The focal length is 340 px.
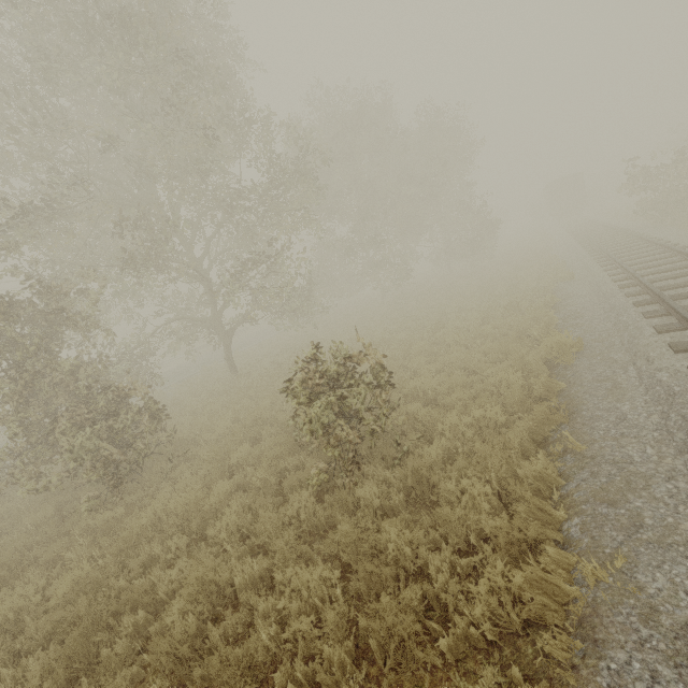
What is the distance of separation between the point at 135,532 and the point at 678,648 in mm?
7109

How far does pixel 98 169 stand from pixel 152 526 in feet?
50.2

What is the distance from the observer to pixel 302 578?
4.11 metres

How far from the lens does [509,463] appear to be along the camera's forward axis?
505 centimetres

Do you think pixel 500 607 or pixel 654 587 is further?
pixel 500 607

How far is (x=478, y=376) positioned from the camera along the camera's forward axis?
8445 mm

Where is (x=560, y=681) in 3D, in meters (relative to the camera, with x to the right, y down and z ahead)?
(1.69, 2.62, 2.68)

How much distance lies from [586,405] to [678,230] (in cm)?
1724

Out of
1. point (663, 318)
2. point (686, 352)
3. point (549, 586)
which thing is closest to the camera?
point (549, 586)

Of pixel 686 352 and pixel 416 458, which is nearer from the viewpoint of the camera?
pixel 416 458

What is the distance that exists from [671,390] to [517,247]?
31.8 meters

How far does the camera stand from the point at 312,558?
493 cm

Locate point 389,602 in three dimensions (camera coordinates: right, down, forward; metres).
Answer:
(0.45, 2.56, 3.41)

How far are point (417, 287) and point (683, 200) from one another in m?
15.7

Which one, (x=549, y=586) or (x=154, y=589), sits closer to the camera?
(x=549, y=586)

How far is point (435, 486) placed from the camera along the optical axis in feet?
17.2

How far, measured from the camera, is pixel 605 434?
4688 mm

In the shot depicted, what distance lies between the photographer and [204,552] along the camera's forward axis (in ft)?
18.1

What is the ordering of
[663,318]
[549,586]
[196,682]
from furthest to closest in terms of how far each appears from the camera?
[663,318] → [196,682] → [549,586]

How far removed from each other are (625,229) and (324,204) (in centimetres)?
1828

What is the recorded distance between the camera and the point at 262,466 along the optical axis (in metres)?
6.71

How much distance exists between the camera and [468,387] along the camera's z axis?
7801 millimetres

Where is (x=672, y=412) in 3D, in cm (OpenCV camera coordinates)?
(437, 91, 458)
